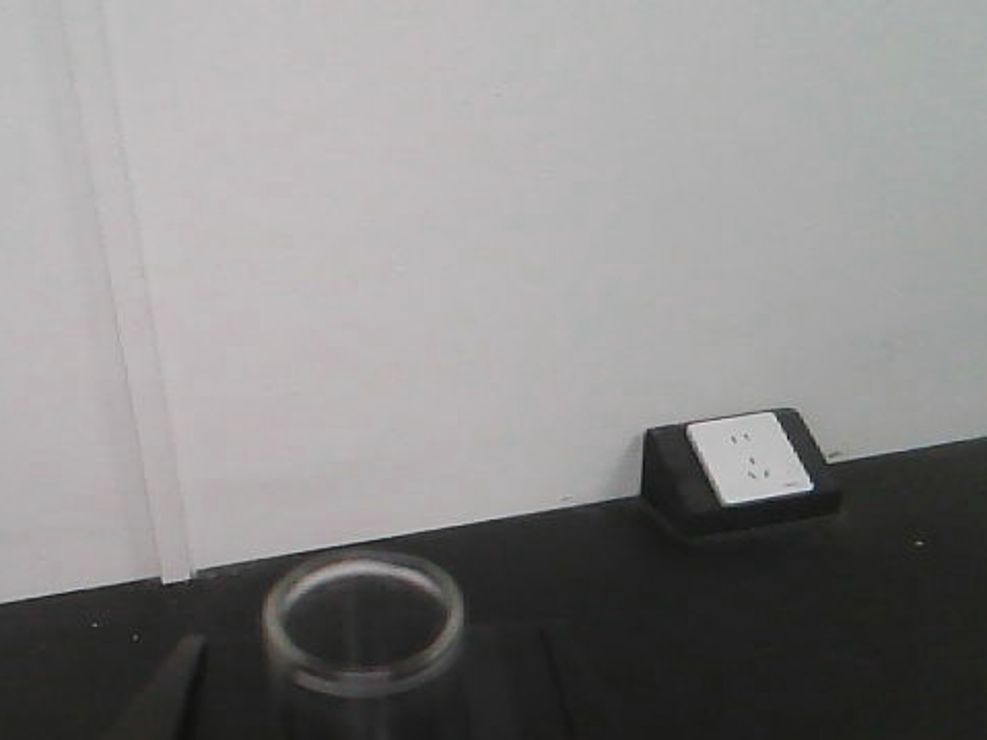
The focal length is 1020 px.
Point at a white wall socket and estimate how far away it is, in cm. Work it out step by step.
Pixel: (751, 462)
Opposite edges: (703, 466), (792, 449)
Size in the image = √((792 − 703)² + (466 − 449)²) = 91 px
True size ≈ 8.3 cm
Distance = focal length × true size / size in the image = 1020 × 8.3 / 91 = 93.0 cm
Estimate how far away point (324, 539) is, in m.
0.885
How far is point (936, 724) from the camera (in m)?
0.648
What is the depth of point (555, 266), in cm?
83.5
